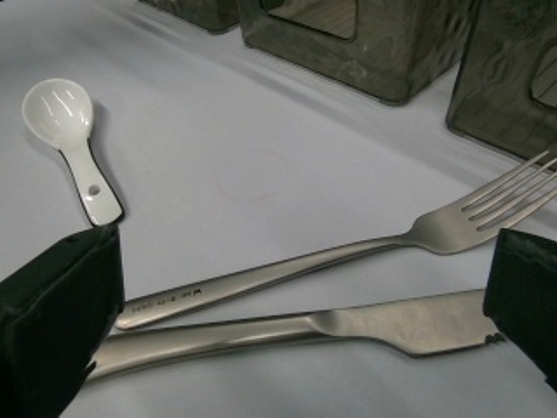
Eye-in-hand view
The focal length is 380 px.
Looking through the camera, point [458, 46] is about 9.5 inches away.
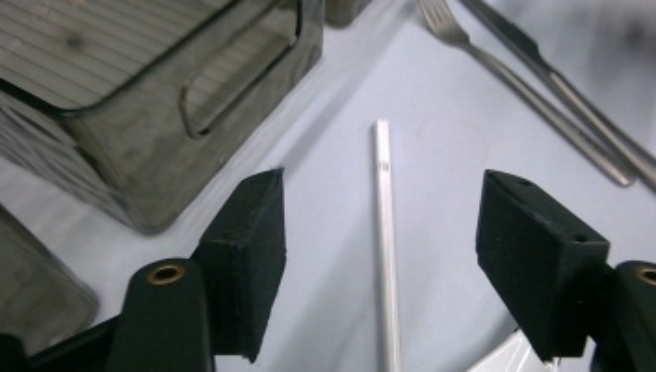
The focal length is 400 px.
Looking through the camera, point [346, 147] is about 8.4 inches away.
